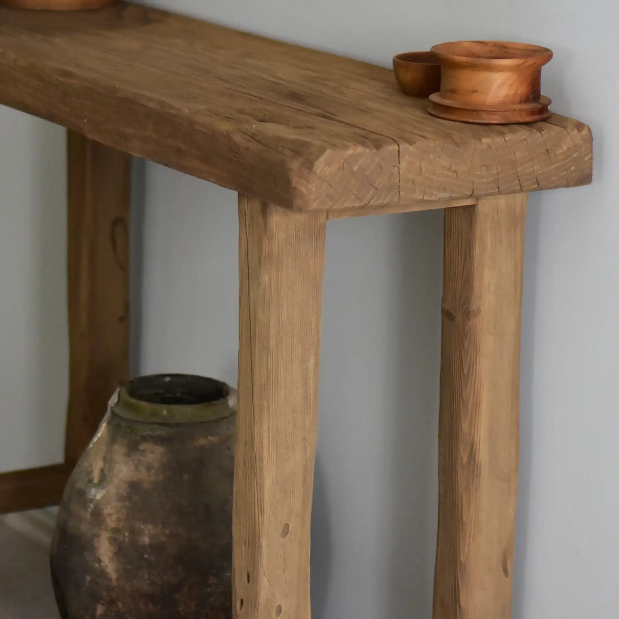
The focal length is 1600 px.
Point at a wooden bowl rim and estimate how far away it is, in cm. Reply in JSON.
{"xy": [514, 61], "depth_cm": 173.0}
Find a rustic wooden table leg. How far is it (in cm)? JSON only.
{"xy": [97, 285], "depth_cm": 267.6}
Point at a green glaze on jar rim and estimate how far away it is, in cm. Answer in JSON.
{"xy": [174, 400], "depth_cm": 241.3}
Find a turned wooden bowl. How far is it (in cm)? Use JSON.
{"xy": [490, 82], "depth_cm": 174.3}
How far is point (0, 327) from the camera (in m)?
2.924
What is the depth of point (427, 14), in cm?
201.7
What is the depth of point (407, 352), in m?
2.144
